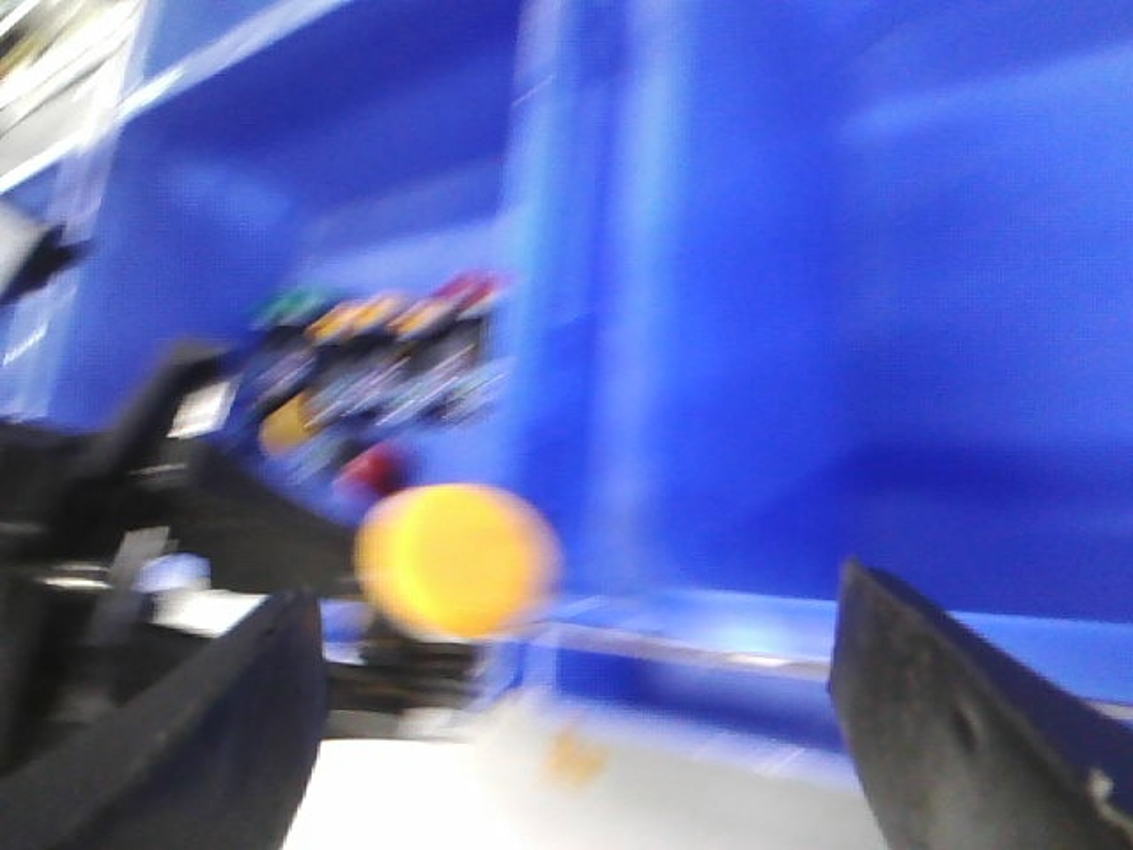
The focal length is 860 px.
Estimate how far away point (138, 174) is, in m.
0.584
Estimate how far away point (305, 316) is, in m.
0.606
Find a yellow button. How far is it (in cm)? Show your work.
Position in the image: (457, 558)
Edge pixels: (457, 486), (457, 636)
Size in the image = 636 - 486 = 150 px
Real size: about 3.2 cm
Distance = focal length * real size / size in the image = 860 * 3.2 / 150 = 18.3 cm
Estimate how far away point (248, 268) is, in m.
0.629
